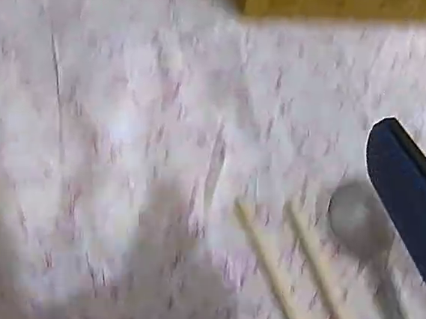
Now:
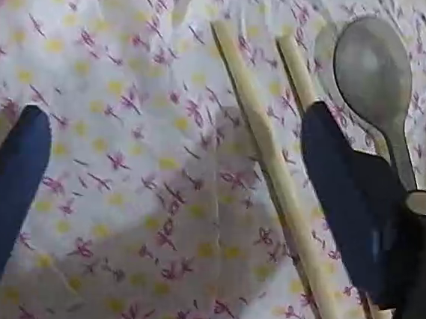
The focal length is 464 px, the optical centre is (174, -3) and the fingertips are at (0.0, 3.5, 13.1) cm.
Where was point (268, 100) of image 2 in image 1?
[278, 252]
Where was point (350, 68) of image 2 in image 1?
[343, 219]
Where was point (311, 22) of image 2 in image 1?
[310, 187]
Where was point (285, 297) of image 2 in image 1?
out of view
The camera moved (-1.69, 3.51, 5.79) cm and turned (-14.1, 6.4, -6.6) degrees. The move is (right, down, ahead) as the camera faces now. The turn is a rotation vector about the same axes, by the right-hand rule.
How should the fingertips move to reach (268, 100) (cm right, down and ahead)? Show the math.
Match in image 1: (278, 252)
Lens distortion: too large to triangulate
Depth by eye ~ 14.9 cm
Right of the camera = (x - centre x) * depth / focal length = (268 - 174) * 14.9 / 464 = 3.0 cm
Down from the camera = (y - centre y) * depth / focal length = (100 - (-3)) * 14.9 / 464 = 3.3 cm
Offset = (right, down, depth) - fingertips = (3.0, 3.3, 14.9) - (0.0, 3.5, 13.1) = (3.0, -0.2, 1.8) cm
Would the fingertips close on that exact spot? no
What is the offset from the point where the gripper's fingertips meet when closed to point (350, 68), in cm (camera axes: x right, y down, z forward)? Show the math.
Match in image 1: (343, 219)
Lens distortion: too large to triangulate
Depth by eye ~ 15.3 cm
Right of the camera ~ 6.2 cm
Down from the camera ~ 2.5 cm
Offset = (right, down, depth) - fingertips = (6.2, 2.5, 15.3) - (0.0, 3.5, 13.1) = (6.2, -1.0, 2.2) cm
Would the fingertips close on that exact spot? no
